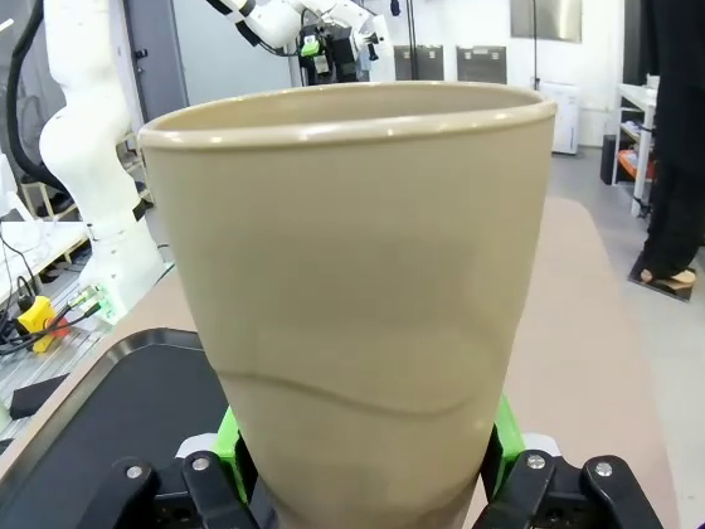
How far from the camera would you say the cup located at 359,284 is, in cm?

6.3

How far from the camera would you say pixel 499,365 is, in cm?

8.6

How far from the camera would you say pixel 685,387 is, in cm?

130.7

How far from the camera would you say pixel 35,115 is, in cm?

255.4

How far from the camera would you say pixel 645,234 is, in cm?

221.4

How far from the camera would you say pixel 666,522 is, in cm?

23.0

